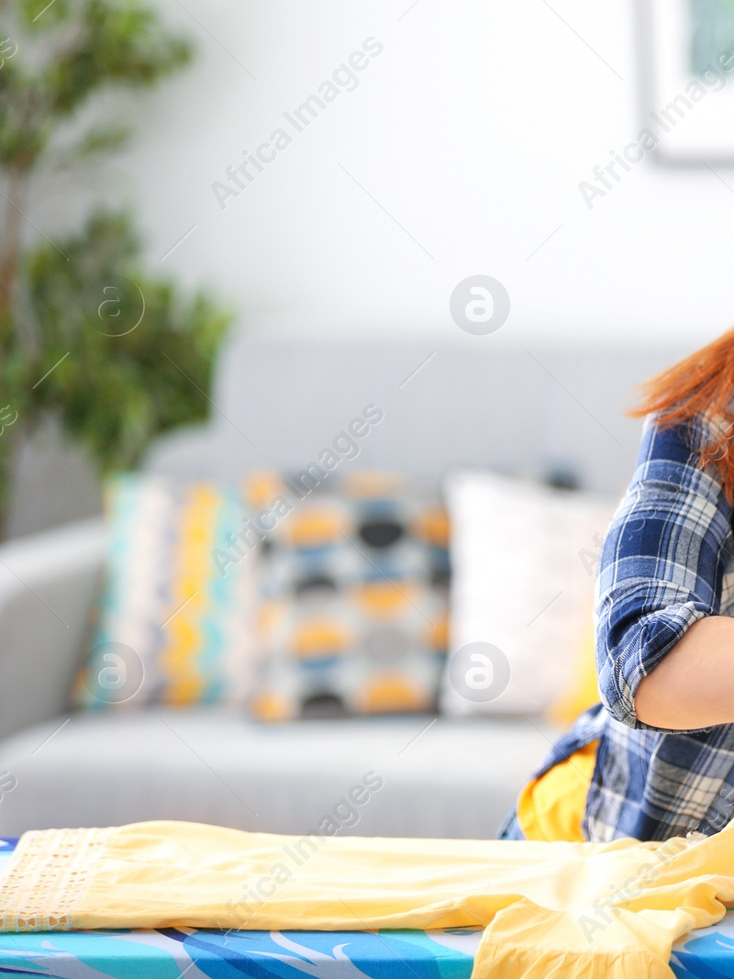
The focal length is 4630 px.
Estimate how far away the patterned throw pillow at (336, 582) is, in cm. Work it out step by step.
Edges: (348, 475), (348, 715)
True size ≈ 34.6 cm
Size in the image = 715 - 475 = 240 px
Distance = focal length · true size / size in the image = 4630 · 34.6 / 240 = 667.5 cm
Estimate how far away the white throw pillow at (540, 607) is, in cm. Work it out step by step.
Edges: (529, 481), (529, 714)
True size ≈ 33.4 cm
Size in the image = 714 - 481 = 233 px
Distance = focal length · true size / size in the image = 4630 · 33.4 / 233 = 663.7 cm
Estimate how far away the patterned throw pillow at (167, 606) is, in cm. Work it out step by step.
Edges: (164, 478), (164, 705)
True size ≈ 34.4 cm
Size in the image = 705 - 478 = 227 px
Distance = focal length · true size / size in the image = 4630 · 34.4 / 227 = 701.6 cm
